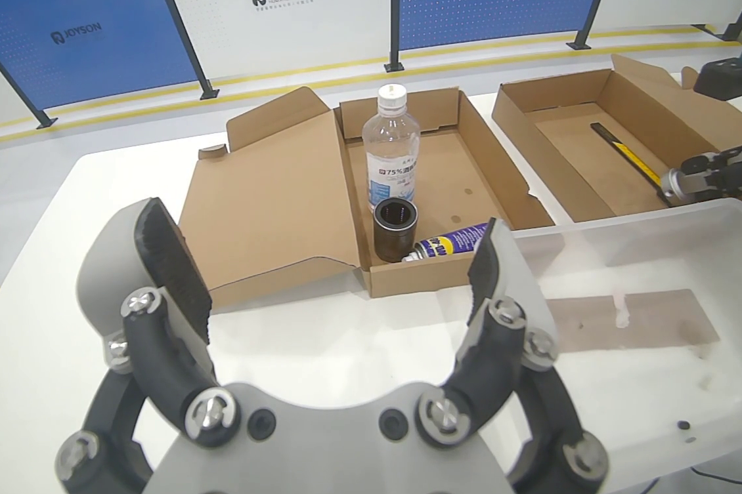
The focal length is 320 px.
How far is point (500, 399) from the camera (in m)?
0.067
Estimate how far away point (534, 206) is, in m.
0.365
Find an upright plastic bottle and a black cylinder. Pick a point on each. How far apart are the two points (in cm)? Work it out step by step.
Upright plastic bottle: at (391, 152), depth ~ 35.0 cm
Black cylinder: at (394, 228), depth ~ 34.7 cm
Difference across the image ~ 8.4 cm
Depth difference = 35.0 - 34.7 = 0.3 cm
Straight-line distance = sqrt(difference across the image**2 + depth difference**2) = sqrt(8.4**2 + 0.3**2) = 8.4 cm
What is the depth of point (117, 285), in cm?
9.3
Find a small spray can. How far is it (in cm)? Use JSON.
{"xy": [450, 246], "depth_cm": 35.5}
